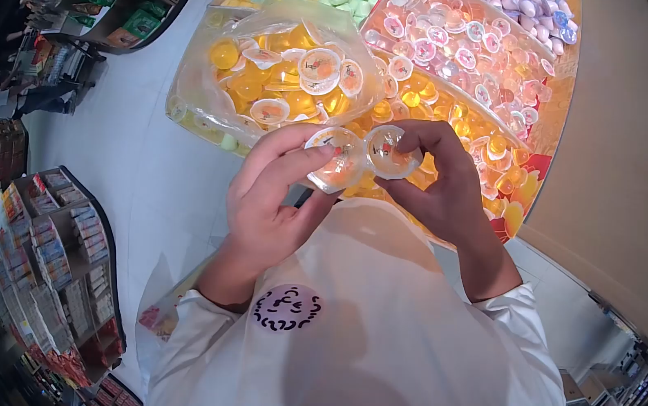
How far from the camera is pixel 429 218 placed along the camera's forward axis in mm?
208

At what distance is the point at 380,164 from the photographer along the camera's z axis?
7.99 inches

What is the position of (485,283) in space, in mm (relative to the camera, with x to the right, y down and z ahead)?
(212, 106, 270)

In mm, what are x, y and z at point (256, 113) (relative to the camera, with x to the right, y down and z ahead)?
(-85, -112, 293)

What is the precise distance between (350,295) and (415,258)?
0.113 m

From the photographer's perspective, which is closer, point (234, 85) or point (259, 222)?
point (259, 222)

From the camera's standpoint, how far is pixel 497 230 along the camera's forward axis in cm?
42.2

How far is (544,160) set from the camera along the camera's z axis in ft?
1.155

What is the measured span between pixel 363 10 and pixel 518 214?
1.809ft

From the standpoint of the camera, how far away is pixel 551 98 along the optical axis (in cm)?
36.0

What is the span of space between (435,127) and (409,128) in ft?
0.072

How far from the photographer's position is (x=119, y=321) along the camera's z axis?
2025 millimetres

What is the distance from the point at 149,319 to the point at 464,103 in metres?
1.236

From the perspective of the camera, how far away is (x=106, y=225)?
1.661 m

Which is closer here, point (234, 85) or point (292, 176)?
point (292, 176)

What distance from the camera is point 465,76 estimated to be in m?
0.396

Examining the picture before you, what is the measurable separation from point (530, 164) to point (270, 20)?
0.545 m

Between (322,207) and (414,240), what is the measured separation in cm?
19.4

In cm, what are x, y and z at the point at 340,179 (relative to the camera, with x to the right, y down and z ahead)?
(1.3, -1.8, 19.0)

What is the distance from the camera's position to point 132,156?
1.521 meters
